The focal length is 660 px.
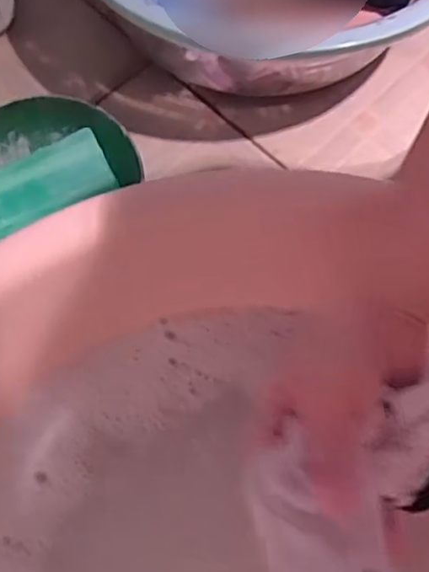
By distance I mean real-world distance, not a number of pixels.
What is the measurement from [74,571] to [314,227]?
9.65 inches

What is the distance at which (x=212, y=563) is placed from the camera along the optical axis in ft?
1.332

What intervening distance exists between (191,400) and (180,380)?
15mm

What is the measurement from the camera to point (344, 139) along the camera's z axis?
0.610 m

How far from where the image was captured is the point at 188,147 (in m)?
0.593

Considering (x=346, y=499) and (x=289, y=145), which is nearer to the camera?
(x=346, y=499)

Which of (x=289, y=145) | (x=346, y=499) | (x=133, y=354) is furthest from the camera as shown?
(x=289, y=145)

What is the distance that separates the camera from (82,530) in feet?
1.345

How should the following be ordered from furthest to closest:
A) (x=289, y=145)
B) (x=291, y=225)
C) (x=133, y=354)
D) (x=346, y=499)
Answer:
1. (x=289, y=145)
2. (x=133, y=354)
3. (x=291, y=225)
4. (x=346, y=499)

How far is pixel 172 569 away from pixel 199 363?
0.411 feet

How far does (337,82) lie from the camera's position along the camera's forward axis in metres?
0.612

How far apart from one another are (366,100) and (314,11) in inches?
4.29

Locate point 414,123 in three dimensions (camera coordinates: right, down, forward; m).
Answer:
(0.185, -0.153, 0.626)

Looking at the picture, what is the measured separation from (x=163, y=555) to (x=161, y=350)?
126 millimetres

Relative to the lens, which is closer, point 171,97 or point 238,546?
point 238,546

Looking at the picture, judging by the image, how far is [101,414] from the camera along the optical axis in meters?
0.441

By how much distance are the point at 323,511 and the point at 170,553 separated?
0.479ft

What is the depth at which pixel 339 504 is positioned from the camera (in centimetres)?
30.1

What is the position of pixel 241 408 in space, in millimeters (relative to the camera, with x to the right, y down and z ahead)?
(16, 77, 435)

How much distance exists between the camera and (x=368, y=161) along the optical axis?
0.600 m

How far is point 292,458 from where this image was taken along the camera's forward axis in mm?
306

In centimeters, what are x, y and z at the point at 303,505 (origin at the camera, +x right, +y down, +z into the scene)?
(3.6, 9.1, 29.4)
